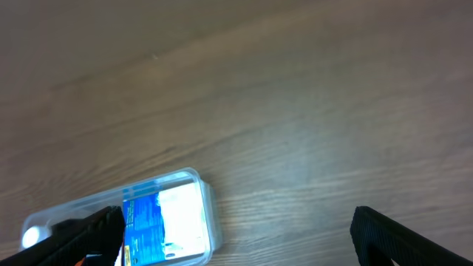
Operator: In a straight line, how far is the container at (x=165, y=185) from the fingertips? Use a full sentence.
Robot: The distance from the fingertips to the container is 0.340m.
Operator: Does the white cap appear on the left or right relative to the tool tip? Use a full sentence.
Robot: To grasp the white cap, the jaws have to slide left.
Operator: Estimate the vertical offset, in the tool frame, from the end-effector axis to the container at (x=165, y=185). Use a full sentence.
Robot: In the gripper frame, the vertical correction needed to align with the container at (x=165, y=185) is 0.181m down.
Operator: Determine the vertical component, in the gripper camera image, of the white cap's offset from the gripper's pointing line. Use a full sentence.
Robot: The up/down move of the end effector in its own frame that lines it up with the white cap is 0.224m down.
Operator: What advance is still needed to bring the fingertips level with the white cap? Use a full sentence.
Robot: The along-axis distance from the fingertips to the white cap works out to 0.194m.
